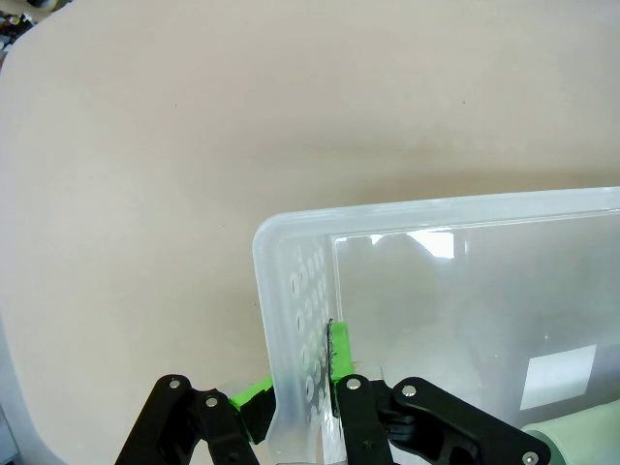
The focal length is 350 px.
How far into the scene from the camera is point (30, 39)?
0.240 m

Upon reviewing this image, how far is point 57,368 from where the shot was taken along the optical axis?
0.262 m

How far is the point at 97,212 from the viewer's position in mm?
235

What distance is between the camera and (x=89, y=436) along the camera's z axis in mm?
265

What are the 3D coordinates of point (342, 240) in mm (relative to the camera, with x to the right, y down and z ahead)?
(22, 0, 193)

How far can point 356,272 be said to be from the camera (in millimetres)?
190

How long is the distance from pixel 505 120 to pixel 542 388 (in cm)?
17.5

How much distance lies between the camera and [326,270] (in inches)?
6.85

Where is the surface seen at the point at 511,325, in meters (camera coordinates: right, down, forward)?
(0.124, 0.051, 0.179)

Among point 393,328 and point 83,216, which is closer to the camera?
point 393,328

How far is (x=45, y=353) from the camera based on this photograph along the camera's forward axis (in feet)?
0.864

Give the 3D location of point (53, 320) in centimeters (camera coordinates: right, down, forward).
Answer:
(-22.4, 7.2, 25.5)

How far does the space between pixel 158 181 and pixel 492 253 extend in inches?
8.44

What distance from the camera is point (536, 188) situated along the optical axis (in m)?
0.183

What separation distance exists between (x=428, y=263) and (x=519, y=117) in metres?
0.111

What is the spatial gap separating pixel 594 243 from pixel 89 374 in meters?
0.396

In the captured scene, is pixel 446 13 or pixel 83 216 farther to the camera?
pixel 83 216

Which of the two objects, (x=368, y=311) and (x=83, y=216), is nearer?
(x=368, y=311)

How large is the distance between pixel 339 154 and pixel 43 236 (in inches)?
10.11

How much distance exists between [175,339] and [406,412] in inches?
7.27

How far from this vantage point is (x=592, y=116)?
6.67 inches
